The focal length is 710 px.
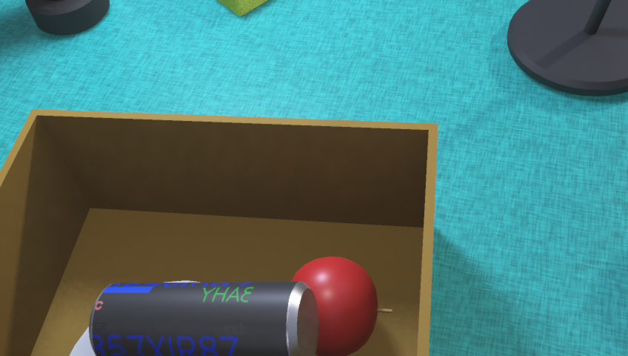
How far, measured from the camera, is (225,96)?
0.697 metres

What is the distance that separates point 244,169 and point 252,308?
163 mm

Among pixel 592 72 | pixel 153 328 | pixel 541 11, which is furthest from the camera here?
pixel 541 11

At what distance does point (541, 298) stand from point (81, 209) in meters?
0.379

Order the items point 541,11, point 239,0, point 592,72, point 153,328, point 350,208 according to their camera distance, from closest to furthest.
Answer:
point 153,328, point 350,208, point 592,72, point 541,11, point 239,0

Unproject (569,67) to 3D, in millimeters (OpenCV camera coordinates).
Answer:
(233, -101, 652)

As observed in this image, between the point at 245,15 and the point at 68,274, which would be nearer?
the point at 68,274

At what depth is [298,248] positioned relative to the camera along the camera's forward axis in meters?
0.575

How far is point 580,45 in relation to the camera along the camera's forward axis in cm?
66.8

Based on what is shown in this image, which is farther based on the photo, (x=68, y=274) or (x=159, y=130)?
(x=68, y=274)

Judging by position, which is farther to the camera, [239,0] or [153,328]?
[239,0]

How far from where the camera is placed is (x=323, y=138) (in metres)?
0.506

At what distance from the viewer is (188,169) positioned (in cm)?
55.7

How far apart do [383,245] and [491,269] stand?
0.085 meters

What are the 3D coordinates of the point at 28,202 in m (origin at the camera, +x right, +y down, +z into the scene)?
(-0.210, 0.018, 0.525)

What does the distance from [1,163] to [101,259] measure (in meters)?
0.165

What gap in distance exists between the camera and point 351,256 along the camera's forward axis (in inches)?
22.25

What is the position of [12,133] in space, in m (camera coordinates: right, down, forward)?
(-0.292, -0.043, 0.692)

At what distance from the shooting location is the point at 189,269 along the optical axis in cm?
57.2

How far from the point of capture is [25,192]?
1.708 feet

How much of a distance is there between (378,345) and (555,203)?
0.193m

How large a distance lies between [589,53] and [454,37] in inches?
5.13

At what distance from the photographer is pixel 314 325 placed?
433 mm
